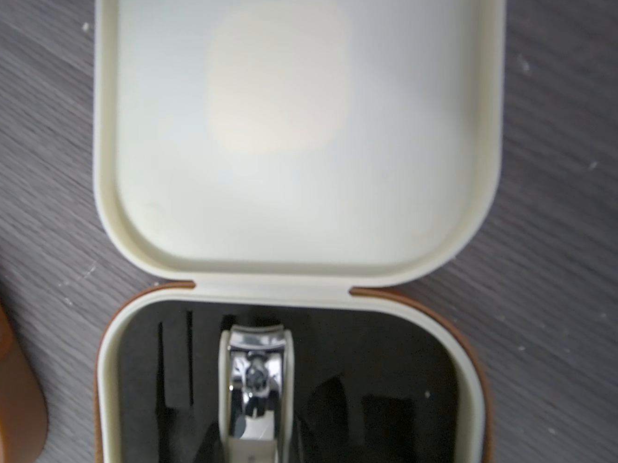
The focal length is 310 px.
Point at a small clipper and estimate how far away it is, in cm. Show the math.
Position in the image: (263, 393)
Opposite edges: (220, 429), (291, 430)
Size in the image = sqrt((291 - 220)^2 + (430 - 429)^2) = 71 px
True size: about 1.8 cm
Distance = focal length * true size / size in the image = 310 * 1.8 / 71 = 7.9 cm
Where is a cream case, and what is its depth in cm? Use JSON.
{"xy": [297, 102], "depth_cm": 8.6}
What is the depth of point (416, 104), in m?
0.083
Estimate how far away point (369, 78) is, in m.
0.083
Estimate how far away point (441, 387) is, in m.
0.088
